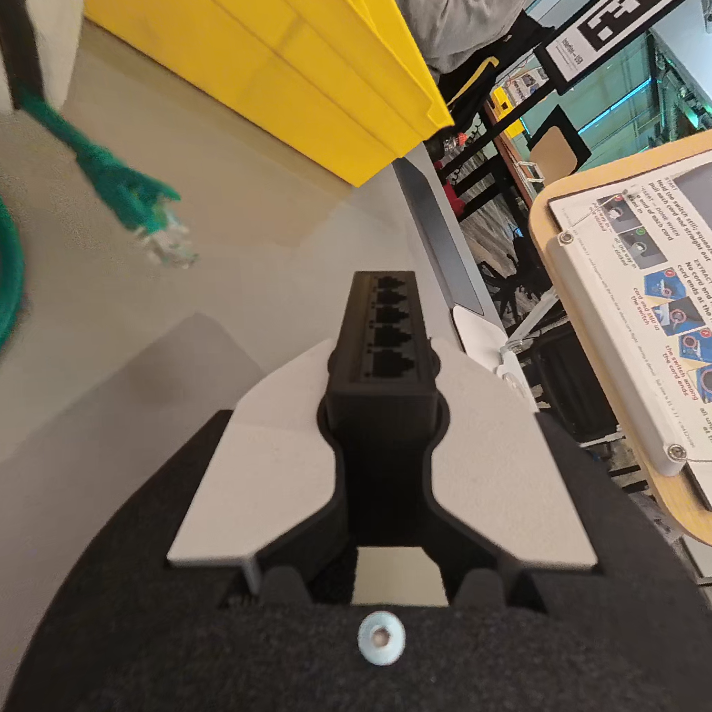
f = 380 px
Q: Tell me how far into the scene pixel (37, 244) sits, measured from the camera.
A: 15.0 cm.
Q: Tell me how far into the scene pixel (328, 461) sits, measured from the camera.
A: 7.9 cm.
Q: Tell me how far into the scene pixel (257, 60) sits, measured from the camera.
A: 25.3 cm.
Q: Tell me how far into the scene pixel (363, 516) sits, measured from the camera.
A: 9.7 cm.
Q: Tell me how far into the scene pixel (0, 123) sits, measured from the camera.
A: 16.2 cm.
